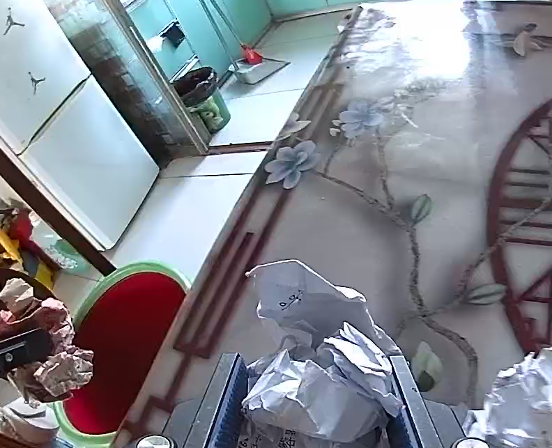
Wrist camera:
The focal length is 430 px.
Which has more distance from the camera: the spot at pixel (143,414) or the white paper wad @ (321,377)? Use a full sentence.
Looking at the white paper wad @ (321,377) and the spot at pixel (143,414), the one further back is the spot at pixel (143,414).
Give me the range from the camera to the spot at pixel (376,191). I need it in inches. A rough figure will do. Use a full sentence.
From where the picture was taken, the spot at pixel (376,191) is about 14in away.
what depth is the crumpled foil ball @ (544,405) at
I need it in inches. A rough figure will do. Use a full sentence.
The distance from the camera to the crumpled foil ball @ (544,405) is 6in.
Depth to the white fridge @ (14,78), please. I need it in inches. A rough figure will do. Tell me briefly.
The scene depth at the white fridge @ (14,78) is 51in.
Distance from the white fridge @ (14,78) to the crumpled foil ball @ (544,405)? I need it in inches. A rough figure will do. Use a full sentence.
Measured point to point, the crumpled foil ball @ (544,405) and the white fridge @ (14,78) are 67in apart.
